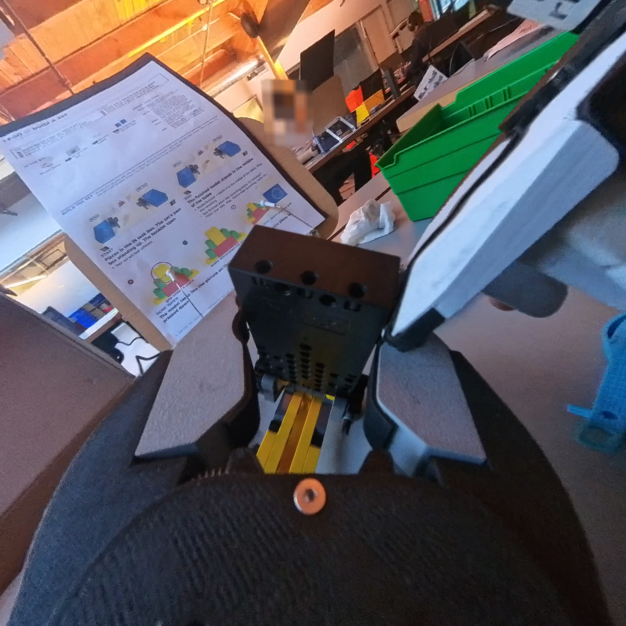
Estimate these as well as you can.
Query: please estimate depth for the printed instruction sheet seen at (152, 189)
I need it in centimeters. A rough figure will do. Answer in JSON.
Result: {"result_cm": 37}
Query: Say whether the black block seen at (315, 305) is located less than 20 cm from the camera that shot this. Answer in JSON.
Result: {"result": true}
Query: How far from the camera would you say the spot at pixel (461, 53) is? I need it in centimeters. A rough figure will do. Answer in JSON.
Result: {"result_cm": 249}
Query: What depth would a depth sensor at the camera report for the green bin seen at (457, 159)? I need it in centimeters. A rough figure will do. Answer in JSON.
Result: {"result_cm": 30}
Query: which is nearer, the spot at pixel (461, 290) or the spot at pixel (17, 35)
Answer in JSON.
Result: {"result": "spot at pixel (461, 290)"}
